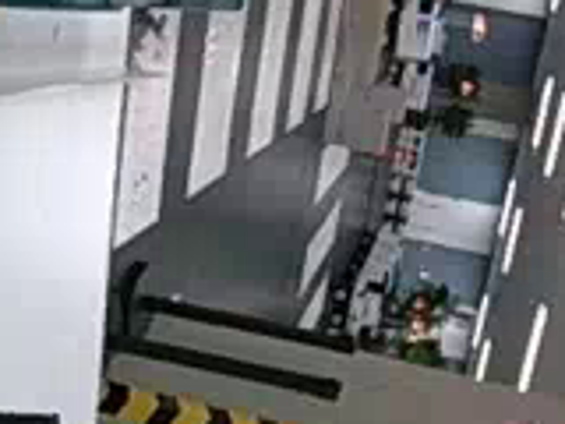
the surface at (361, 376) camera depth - 10.4 ft
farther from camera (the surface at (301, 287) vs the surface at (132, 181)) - the surface at (301, 287)
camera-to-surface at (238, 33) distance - 12.0 ft
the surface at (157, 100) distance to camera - 9.5 ft
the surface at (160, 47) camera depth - 9.2 ft
